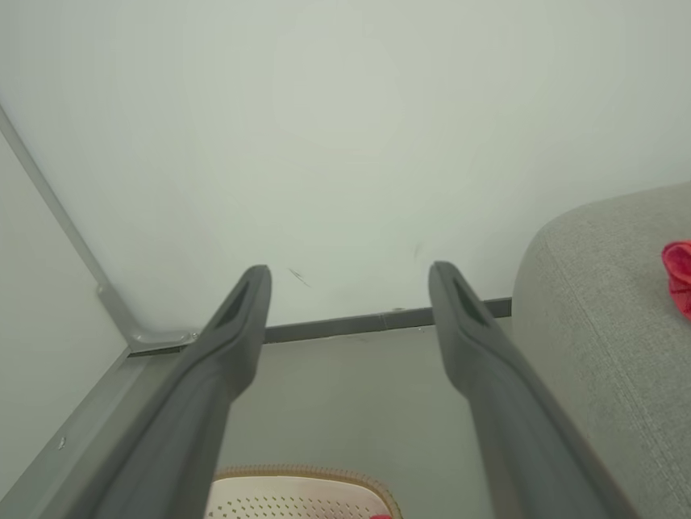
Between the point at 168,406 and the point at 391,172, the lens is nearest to the point at 168,406.
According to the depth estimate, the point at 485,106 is 657 mm from the camera.
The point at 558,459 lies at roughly 63 mm from the camera.
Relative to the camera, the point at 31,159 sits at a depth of 829 mm.
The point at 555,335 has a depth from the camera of 382 mm.
